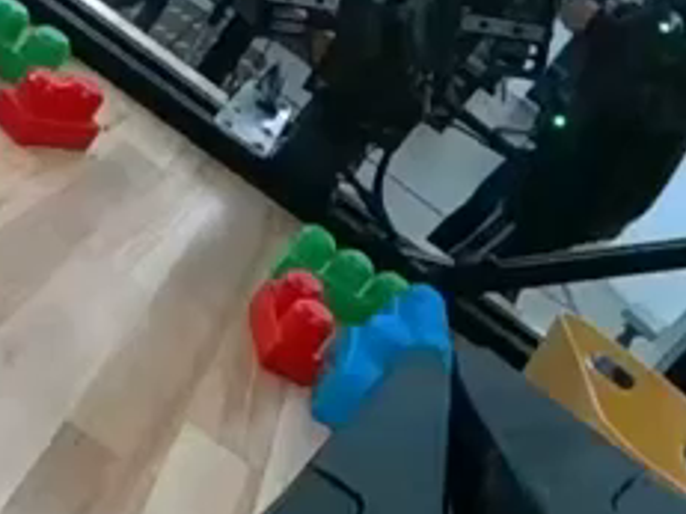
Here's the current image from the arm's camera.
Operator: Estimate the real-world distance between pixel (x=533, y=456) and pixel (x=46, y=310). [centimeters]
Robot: Around 38.9 cm.
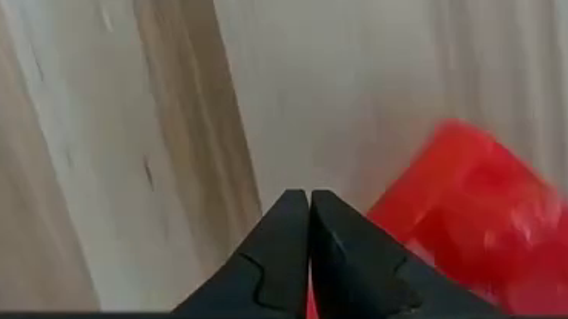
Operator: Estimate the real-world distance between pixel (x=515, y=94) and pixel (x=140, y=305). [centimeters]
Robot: Around 10.6 cm.
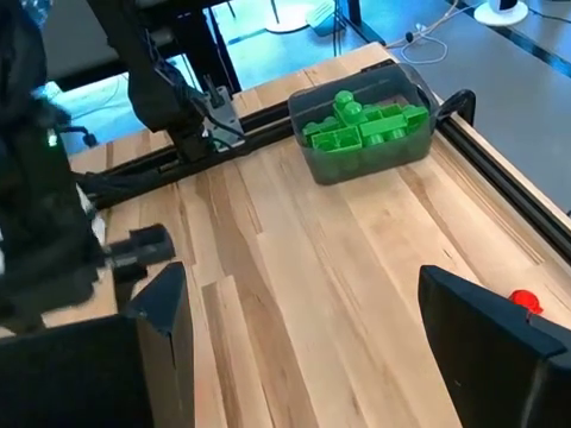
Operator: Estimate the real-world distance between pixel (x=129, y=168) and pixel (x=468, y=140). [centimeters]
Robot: Around 54.7 cm.
